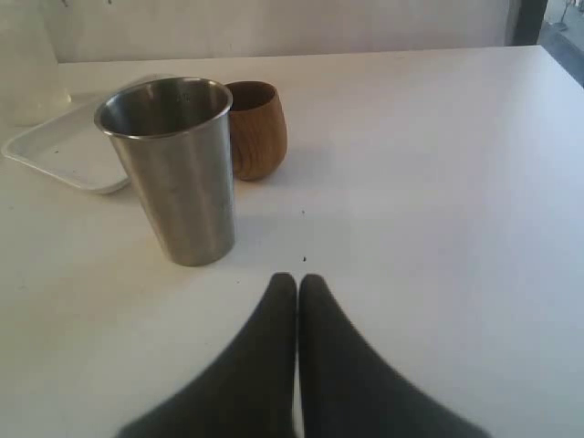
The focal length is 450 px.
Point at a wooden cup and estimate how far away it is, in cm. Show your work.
Location: (257, 128)
Edges: (254, 81), (261, 178)
Size in pixels = sqrt((261 - 254)^2 + (178 - 81)^2) = 97 px
True size ≈ 9.0 cm
Distance from the camera = focal length * true size / size in pixels = 450 * 9.0 / 97 = 41.8 cm
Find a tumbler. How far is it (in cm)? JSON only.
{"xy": [173, 173], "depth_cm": 27.7}
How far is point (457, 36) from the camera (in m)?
0.692
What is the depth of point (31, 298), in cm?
33.1
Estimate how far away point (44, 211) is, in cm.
42.0
